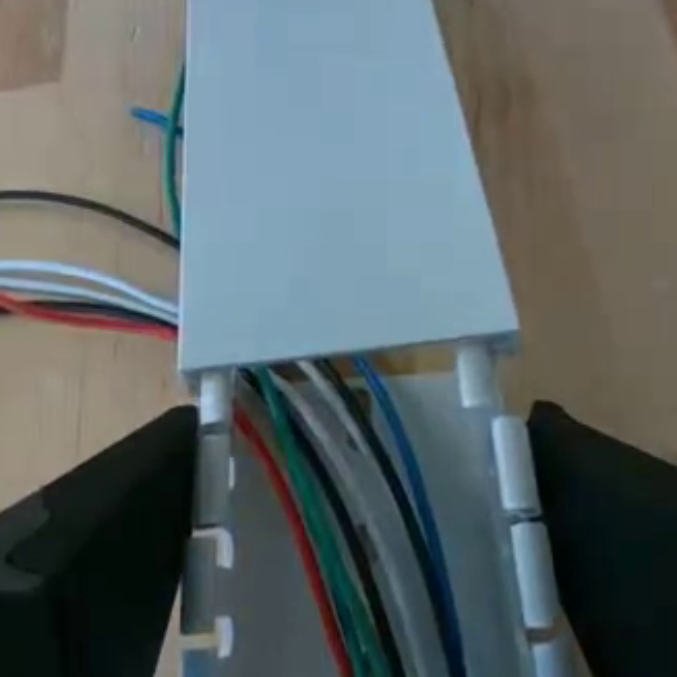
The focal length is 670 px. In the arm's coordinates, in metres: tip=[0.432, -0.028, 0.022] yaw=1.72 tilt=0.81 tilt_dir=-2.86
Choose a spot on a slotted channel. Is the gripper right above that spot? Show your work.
Slotted channel: pixel (506, 487)
Spot straight below the gripper: (360, 459)
Offset right in the image ≈ 0.022 m
Offset up in the image ≈ -0.011 m
Image right, in the arm's axes = (cos(yaw), sin(yaw)) = (cos(1.72), sin(1.72)) = (-0.149, 0.989)
Image up, in the arm's axes = (-sin(yaw), cos(yaw)) = (-0.989, -0.149)
Move = offset right × image right + offset up × image up = 0.022 × (-0.149, 0.989) + (-0.011) × (-0.989, -0.149) = (0.008, 0.023) m
Target = tip + move = (0.432, -0.028) + (0.008, 0.023) = (0.440, -0.005) m
Length of the move = √(0.008² + 0.023²) = 0.024 m
Lined up (within 0.02 m)? 0.024 ≥ 0.02, so no
